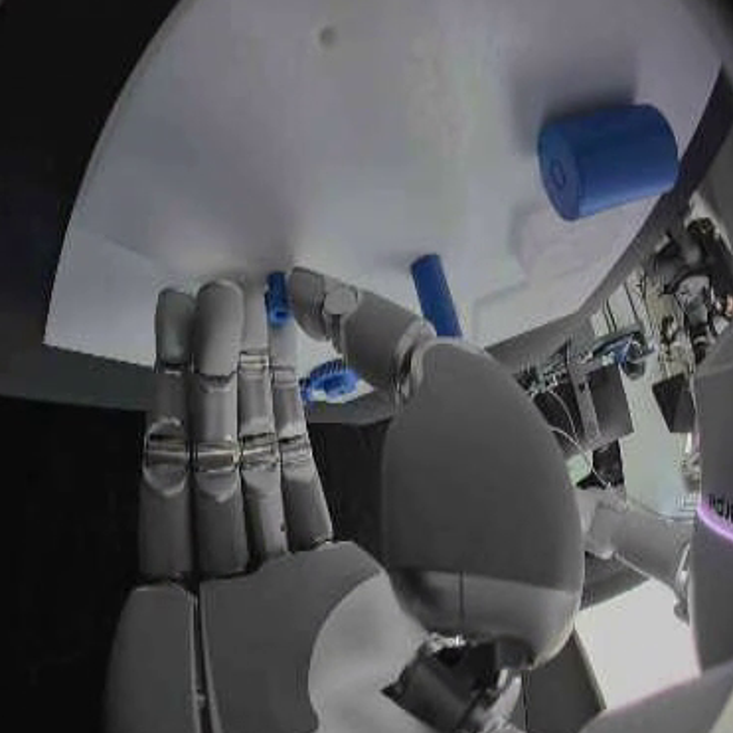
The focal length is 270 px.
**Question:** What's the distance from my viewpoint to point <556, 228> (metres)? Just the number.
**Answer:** 0.141

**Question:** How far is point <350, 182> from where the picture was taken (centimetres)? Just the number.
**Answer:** 9.2

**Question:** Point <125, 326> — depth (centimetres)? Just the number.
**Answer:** 11.0

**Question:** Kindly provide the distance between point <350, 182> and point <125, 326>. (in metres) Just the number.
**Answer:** 0.137

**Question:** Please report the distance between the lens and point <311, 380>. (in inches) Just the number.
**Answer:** 10.8

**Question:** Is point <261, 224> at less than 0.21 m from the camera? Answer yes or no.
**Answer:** Yes.

